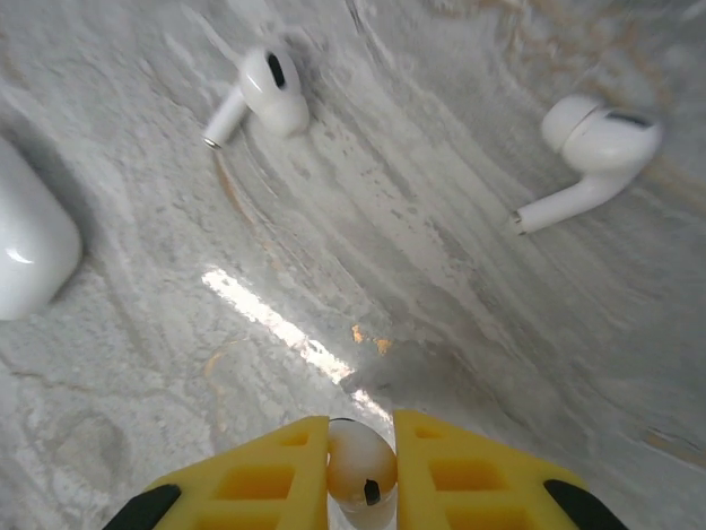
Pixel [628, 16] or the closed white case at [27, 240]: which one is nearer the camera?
Pixel [628, 16] is nearer the lens.

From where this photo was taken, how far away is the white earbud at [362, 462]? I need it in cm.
Maybe 8.4 centimeters.

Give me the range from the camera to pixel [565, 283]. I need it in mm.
104 millimeters or so.

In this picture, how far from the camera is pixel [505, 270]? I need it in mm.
The depth is 108 millimeters.

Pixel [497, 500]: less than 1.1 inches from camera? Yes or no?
No

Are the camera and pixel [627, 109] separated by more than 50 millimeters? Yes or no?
Yes

